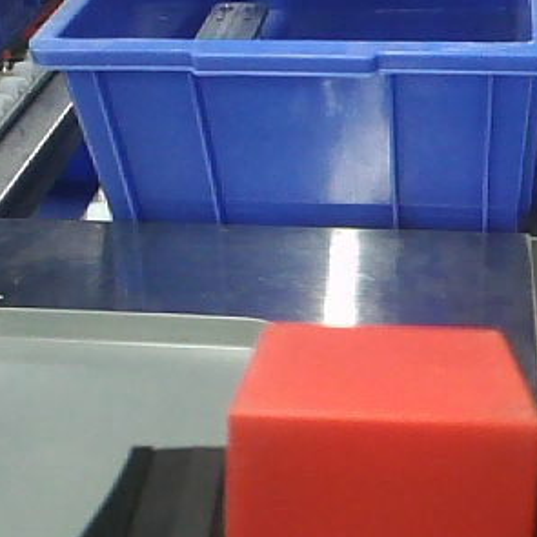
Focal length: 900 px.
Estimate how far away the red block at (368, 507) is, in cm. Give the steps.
Physical span ≈ 3.3 cm
Opposite edges: (227, 502), (534, 514)
Apparent span = √((534 − 227)² + (514 − 502)²) = 307 px
Distance from the camera = focal length × physical span / apparent span = 900 × 3.3 / 307 = 9.7 cm
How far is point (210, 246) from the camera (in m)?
0.645
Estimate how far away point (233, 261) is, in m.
0.628
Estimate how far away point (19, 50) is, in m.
0.997
